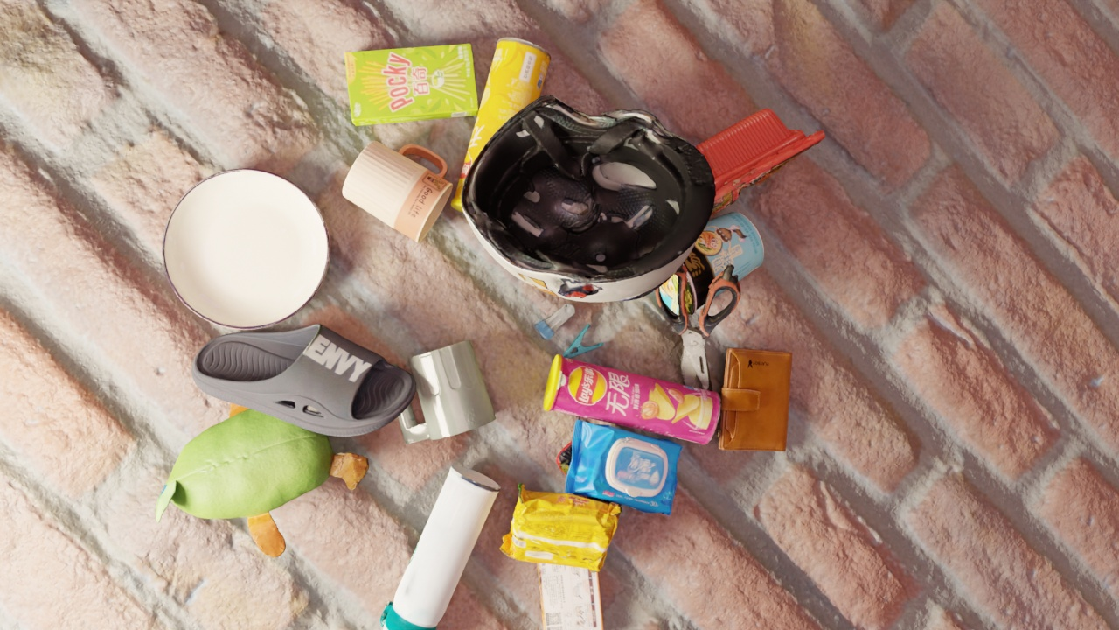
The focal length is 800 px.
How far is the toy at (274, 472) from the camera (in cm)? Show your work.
Opposite edges: (199, 434), (353, 490)
Actual size across the view ≈ 19.2 cm
Size in pixels = √((353 - 199)² + (490 - 434)²) = 164 px
Depth = focal length · actual size / size in pixels = 800 · 19.2 / 164 = 93.7 cm
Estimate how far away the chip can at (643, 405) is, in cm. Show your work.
Opposite edges: (547, 380), (719, 420)
Actual size across the view ≈ 22.1 cm
Size in pixels = √((719 - 547)² + (420 - 380)²) = 177 px
Depth = focal length · actual size / size in pixels = 800 · 22.1 / 177 = 99.9 cm
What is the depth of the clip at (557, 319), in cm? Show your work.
Opposite edges: (539, 334), (574, 307)
Actual size across the view ≈ 5.6 cm
Size in pixels = √((574 - 539)² + (334 - 307)²) = 44 px
Depth = focal length · actual size / size in pixels = 800 · 5.6 / 44 = 101.8 cm
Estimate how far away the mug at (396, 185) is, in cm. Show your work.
Opposite edges: (357, 156), (443, 209)
Actual size across the view ≈ 12.3 cm
Size in pixels = √((443 - 357)² + (209 - 156)²) = 101 px
Depth = focal length · actual size / size in pixels = 800 · 12.3 / 101 = 97.4 cm
